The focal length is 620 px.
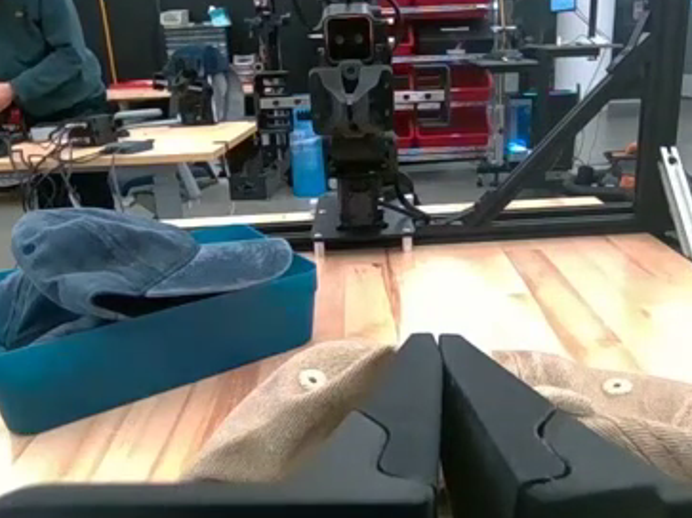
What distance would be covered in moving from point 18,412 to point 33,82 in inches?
93.97

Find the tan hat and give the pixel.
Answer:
(664, 416)

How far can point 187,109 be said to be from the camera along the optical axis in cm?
274.2

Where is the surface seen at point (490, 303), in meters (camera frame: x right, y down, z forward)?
(0.142, 0.044, 0.598)

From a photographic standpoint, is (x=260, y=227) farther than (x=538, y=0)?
No

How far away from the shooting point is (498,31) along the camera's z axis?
4490 millimetres

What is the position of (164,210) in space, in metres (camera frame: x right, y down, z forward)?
(-0.719, -0.194, 2.514)

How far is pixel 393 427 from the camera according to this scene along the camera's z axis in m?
0.07

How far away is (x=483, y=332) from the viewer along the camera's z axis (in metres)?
0.54

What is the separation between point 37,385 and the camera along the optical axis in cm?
42.7

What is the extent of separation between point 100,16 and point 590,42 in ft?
12.53

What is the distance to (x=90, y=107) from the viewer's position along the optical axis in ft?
8.71

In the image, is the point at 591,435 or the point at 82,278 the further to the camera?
the point at 82,278

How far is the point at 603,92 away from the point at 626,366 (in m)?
0.38

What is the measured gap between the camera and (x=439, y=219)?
0.80 metres

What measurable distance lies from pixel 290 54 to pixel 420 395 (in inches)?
199.98

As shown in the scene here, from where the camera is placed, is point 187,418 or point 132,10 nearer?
point 187,418

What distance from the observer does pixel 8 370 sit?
415mm
